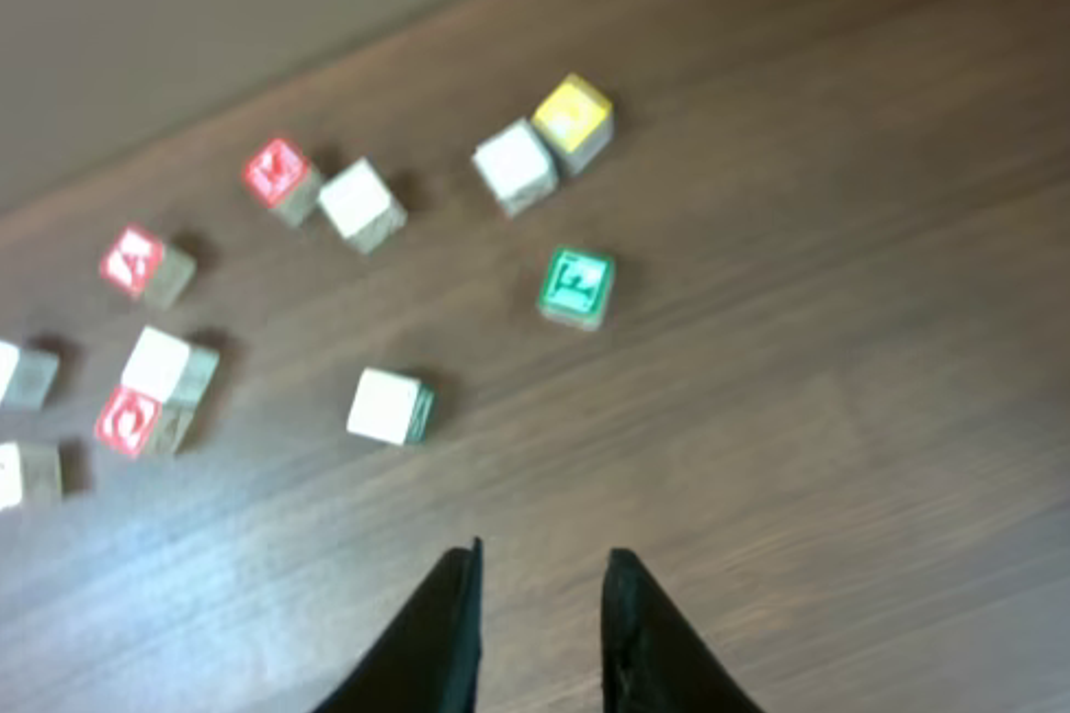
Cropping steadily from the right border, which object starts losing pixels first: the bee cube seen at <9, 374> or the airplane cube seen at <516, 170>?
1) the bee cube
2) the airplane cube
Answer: 2
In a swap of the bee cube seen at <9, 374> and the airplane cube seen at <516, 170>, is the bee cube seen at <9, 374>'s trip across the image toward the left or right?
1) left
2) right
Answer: 2
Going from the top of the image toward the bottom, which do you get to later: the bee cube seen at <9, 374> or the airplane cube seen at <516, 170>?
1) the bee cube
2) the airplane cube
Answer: 1
